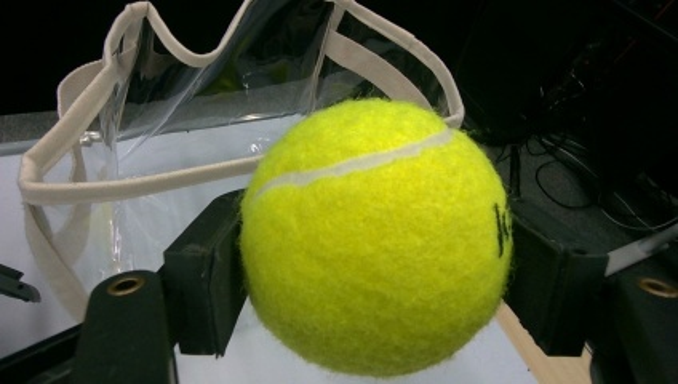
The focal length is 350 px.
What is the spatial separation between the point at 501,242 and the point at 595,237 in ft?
5.273

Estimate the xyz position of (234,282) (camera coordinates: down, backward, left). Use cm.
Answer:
(2.1, -8.0, 2.4)

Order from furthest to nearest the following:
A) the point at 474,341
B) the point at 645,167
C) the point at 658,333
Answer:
the point at 645,167 → the point at 474,341 → the point at 658,333

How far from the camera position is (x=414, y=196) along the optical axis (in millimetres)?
66

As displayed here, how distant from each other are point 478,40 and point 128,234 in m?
1.312

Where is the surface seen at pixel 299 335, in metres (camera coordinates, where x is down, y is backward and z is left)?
(0.030, -0.072, 0.008)

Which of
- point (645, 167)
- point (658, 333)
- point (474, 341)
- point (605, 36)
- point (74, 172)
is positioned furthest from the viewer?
point (605, 36)

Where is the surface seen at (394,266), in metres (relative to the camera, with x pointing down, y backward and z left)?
(0.014, -0.064, -0.010)

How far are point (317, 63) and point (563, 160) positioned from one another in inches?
64.38

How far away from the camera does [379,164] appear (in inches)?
2.65

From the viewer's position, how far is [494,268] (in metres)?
0.072

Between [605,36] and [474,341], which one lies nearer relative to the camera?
[474,341]

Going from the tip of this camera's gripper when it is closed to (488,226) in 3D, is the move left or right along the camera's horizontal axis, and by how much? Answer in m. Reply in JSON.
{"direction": "right", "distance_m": 0.022}

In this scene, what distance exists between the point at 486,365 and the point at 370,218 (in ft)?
1.129

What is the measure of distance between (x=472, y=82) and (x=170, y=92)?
136.0cm

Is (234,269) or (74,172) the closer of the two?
(234,269)

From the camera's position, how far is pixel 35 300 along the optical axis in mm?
239

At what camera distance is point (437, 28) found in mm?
1273

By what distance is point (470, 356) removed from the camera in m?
0.337

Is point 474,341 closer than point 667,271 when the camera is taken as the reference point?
Yes

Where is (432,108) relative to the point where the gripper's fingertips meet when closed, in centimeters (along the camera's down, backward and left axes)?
(-7.8, -18.6, -7.2)

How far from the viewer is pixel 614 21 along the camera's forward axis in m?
0.849

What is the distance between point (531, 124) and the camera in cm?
156.6

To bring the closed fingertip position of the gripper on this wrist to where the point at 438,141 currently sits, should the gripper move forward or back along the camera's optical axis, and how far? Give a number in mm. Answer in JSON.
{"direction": "back", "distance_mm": 40}

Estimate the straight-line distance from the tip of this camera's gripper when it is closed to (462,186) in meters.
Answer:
0.047

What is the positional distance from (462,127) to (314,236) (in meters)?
1.666

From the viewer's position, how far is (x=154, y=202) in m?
0.377
